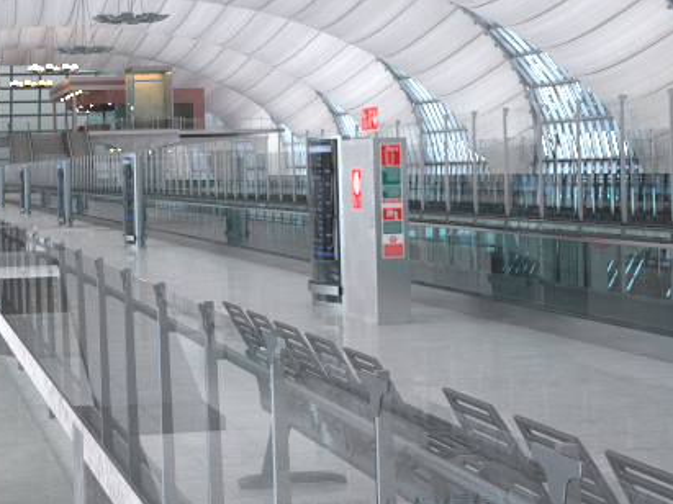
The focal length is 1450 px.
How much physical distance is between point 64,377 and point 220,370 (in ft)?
16.5

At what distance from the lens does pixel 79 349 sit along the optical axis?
9.06 m

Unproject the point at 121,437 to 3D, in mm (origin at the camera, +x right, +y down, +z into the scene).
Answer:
(-1100, 955, 7441)

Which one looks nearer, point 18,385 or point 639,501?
point 639,501

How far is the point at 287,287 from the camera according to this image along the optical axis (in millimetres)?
18875

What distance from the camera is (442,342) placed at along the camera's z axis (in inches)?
504

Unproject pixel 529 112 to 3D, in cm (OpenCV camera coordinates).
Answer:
(225, -165, 1740)

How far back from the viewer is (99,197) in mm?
42151

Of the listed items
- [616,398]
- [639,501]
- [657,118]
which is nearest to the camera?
[639,501]

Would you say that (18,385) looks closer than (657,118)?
No

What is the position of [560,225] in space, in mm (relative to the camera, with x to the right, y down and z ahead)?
(2408, -304, 16163)

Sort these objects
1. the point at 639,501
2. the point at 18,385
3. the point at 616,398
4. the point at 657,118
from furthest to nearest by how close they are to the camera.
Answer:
the point at 18,385 > the point at 657,118 > the point at 616,398 > the point at 639,501

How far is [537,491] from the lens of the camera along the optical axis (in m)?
2.65

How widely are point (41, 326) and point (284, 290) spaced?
7.17m

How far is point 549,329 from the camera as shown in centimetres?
1339

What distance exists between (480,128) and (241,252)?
22.9ft

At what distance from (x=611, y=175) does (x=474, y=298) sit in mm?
2028

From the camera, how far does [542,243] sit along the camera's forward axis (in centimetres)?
1367

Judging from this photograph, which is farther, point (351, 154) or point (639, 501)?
point (351, 154)

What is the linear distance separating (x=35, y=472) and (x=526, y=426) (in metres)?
28.9

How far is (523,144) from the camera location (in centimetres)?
1761

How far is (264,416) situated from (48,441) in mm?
32174

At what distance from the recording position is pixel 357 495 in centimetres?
366
